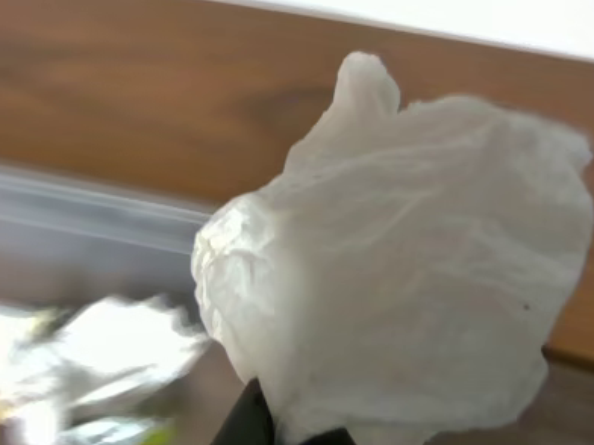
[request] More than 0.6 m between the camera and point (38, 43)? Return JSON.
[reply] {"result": false}
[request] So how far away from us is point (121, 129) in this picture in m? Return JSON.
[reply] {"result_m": 0.339}
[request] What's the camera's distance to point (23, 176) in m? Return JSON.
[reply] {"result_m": 0.318}
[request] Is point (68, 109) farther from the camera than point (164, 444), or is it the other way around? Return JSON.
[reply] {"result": "point (68, 109)"}
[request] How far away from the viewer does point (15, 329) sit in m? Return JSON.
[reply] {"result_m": 0.218}
